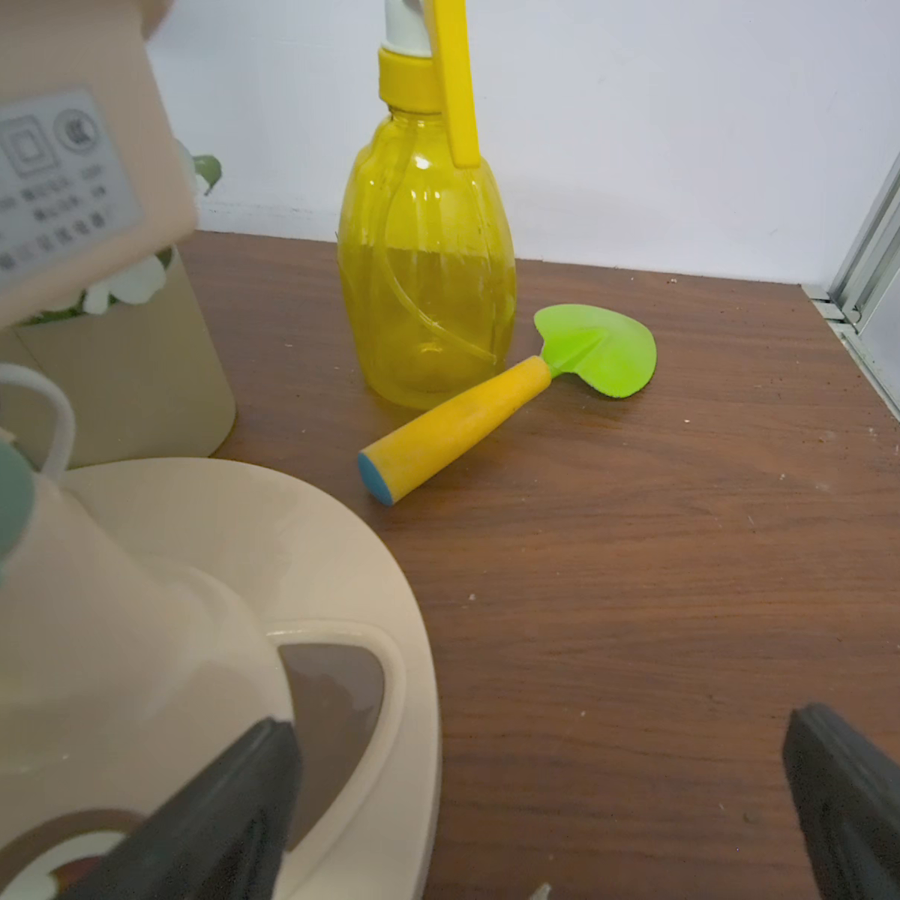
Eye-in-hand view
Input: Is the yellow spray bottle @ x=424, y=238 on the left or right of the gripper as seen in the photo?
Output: left
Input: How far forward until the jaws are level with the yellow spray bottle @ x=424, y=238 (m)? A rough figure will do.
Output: 0.17 m
